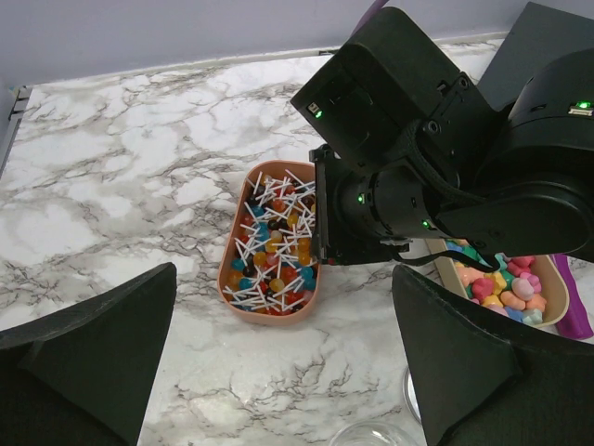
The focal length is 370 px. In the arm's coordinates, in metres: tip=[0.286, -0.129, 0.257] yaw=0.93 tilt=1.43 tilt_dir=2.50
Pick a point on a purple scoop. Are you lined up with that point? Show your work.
Purple scoop: pixel (574, 325)
Where the gripper would land if it went straight down: (296, 378)
Offset right in the picture ≈ 0.277 m
Offset up in the picture ≈ 0.042 m
Picture right, in the arm's axes = (cos(yaw), sin(yaw)) = (cos(0.93), sin(0.93)) = (0.598, 0.802)
Picture up, in the arm's axes = (-sin(yaw), cos(yaw)) = (-0.802, 0.598)
Move = offset right × picture right + offset up × picture up = 0.277 × (0.598, 0.802) + 0.042 × (-0.802, 0.598) = (0.132, 0.247) m
New position = tip + move = (0.286, -0.129) + (0.132, 0.247) = (0.418, 0.118) m
Length of the move = √(0.132² + 0.247²) = 0.280 m
Lined up (within 0.02 m)? 0.280 ≥ 0.02, so no
